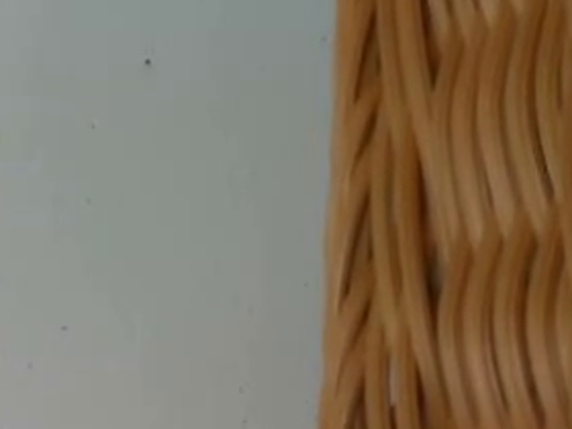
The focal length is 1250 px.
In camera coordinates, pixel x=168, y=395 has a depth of 25.9 cm.
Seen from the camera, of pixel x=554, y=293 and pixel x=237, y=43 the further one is pixel x=237, y=43.
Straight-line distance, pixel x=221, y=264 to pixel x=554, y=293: 14.4 cm.
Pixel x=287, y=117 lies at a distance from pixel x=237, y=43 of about 2.0 cm.
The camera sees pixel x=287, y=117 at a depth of 28.7 cm.
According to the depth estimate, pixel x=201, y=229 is 27.1 cm from the camera.
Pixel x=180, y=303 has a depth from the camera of 26.5 cm.
